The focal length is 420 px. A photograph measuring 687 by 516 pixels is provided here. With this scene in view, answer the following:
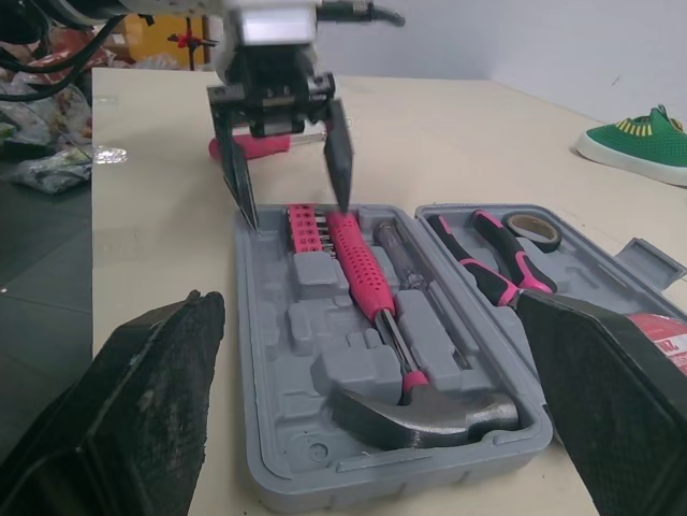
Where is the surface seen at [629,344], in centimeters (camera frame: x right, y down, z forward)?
(4.5, 1.4, 6.6)

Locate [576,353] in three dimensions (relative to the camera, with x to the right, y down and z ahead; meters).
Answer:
(0.042, 0.017, 0.076)

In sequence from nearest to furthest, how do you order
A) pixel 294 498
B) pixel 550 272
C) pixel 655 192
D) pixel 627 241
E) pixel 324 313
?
pixel 294 498, pixel 324 313, pixel 550 272, pixel 627 241, pixel 655 192

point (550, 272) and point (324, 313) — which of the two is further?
point (550, 272)

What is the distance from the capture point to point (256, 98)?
23.3 cm

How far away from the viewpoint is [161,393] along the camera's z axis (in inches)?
2.56

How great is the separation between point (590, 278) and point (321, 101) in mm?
202

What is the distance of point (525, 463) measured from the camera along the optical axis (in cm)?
15.8

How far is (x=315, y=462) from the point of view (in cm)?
14.7

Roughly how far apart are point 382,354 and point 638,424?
0.420 ft

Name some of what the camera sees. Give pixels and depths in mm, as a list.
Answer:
- hammer [429, 404]: 162 mm
- screwdriver [365, 270]: 235 mm

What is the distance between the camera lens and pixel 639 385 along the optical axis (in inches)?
2.38

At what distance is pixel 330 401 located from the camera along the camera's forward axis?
16.6 centimetres

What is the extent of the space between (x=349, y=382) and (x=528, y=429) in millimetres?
69

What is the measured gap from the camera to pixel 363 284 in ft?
0.743

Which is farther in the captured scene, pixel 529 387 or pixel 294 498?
pixel 529 387

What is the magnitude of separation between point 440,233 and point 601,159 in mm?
399

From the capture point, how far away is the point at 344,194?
0.267 m
